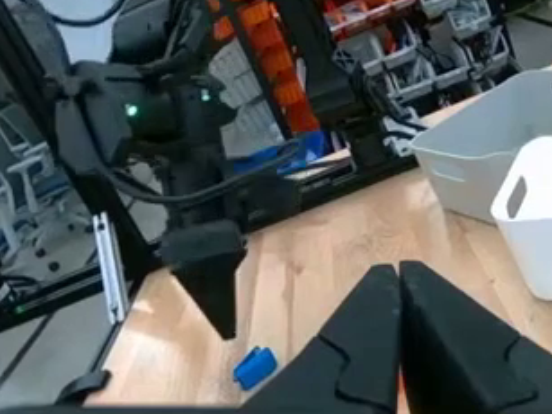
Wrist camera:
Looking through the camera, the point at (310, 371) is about 0.066m away.
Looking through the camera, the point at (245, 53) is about 2.787m away.
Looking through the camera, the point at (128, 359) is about 0.653m away.
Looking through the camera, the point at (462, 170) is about 0.546m away.
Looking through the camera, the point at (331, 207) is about 0.769m away.
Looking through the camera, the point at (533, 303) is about 0.439m away.
